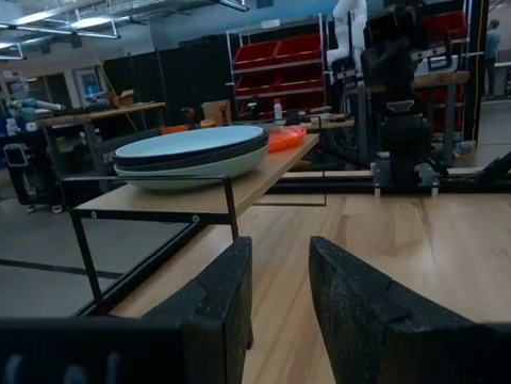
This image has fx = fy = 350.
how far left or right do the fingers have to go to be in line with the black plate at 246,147 Roughly 2.0cm to the left for the black plate at 246,147.
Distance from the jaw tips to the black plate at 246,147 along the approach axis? 27.3cm from the fingertips.
